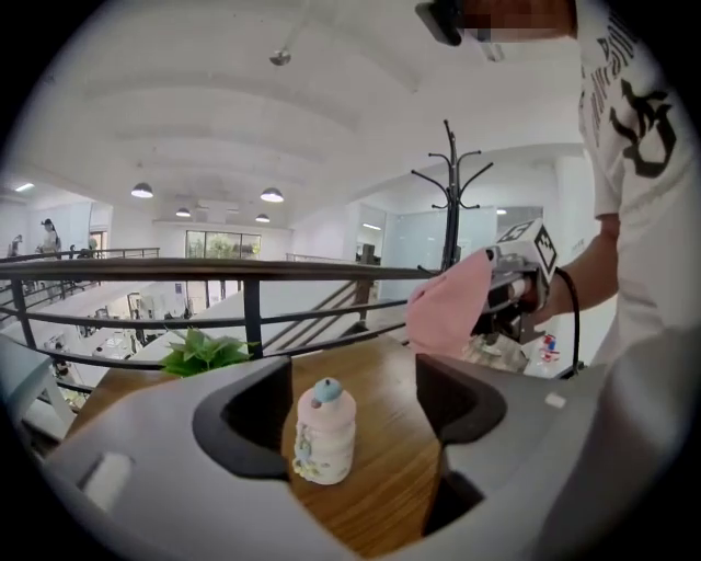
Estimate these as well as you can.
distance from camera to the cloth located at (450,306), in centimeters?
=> Seen from the camera, the cloth located at (450,306) lies at a depth of 13.9 cm.
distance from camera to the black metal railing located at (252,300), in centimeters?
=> Seen from the camera, the black metal railing located at (252,300) lies at a depth of 55.6 cm.
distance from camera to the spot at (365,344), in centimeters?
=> Seen from the camera, the spot at (365,344) lies at a depth of 61.4 cm.
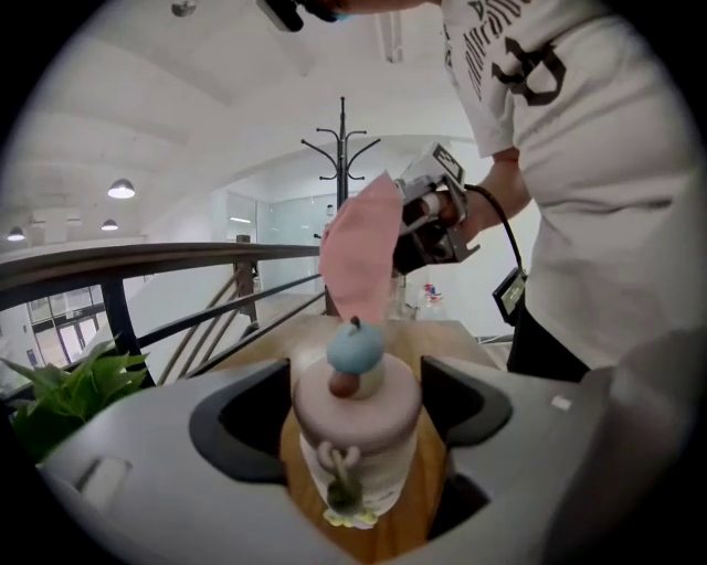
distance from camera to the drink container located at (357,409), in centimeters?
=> Seen from the camera, the drink container located at (357,409) lies at a depth of 8.3 cm.
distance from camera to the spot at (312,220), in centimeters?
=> Seen from the camera, the spot at (312,220) lies at a depth of 366.4 cm.
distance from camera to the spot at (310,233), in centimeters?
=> Seen from the camera, the spot at (310,233) lies at a depth of 371.2 cm.
